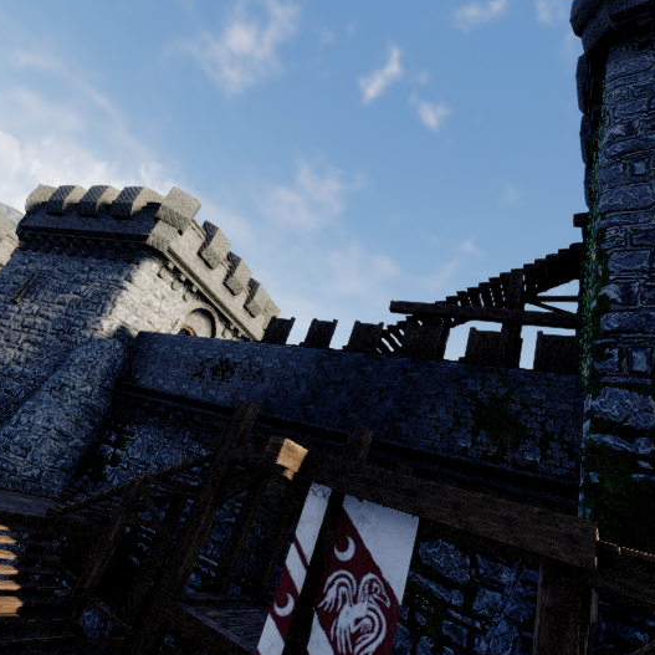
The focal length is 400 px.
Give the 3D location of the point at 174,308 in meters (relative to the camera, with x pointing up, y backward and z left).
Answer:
(0.95, -20.53, 7.74)

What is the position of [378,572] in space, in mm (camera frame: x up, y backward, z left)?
(-3105, -5018, -656)

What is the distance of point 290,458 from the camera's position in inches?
223

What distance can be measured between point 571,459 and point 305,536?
6.39 metres

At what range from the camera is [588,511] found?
632 cm

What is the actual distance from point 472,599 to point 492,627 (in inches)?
119

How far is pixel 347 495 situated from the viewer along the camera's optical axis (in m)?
5.68

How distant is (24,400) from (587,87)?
78.6ft

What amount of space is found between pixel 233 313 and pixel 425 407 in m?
16.0

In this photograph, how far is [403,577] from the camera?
4.88 metres

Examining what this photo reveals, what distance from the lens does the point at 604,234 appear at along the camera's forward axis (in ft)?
28.2

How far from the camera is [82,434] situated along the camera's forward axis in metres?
16.2

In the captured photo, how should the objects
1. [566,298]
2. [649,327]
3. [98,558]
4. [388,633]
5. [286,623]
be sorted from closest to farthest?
[388,633]
[286,623]
[649,327]
[98,558]
[566,298]

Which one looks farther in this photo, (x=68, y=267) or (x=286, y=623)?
(x=68, y=267)

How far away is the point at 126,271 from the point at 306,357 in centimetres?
1073

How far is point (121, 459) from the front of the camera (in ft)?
51.3

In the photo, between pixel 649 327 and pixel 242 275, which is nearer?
pixel 649 327

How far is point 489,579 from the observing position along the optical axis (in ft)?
27.9

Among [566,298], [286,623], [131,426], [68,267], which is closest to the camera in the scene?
[286,623]

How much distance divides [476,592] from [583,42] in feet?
51.7

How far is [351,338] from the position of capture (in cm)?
1414

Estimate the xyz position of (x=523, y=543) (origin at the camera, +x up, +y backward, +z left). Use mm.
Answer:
(-2218, -4007, -2020)
